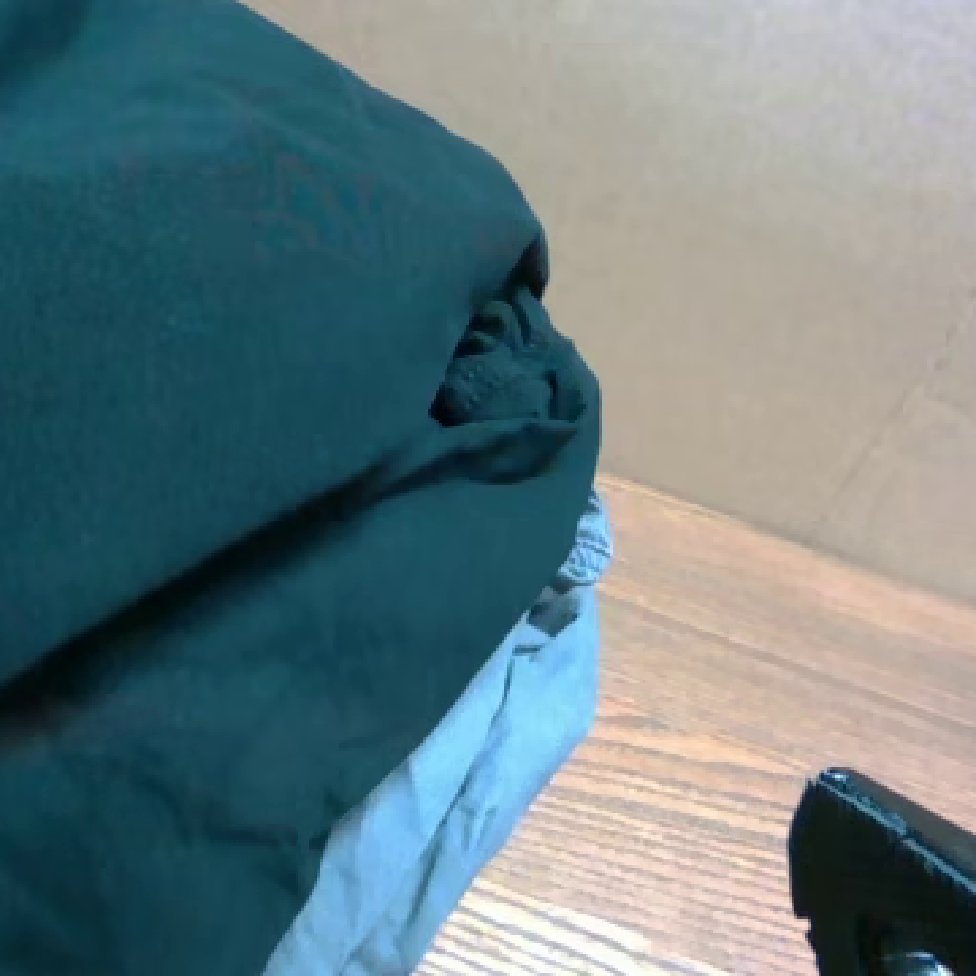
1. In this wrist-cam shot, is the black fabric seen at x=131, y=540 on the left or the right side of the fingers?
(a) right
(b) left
b
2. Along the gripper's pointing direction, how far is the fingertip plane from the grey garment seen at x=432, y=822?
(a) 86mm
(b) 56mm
a
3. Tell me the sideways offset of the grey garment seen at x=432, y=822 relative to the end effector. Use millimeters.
Right 12mm.
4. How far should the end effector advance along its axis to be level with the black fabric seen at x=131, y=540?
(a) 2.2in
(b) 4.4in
a
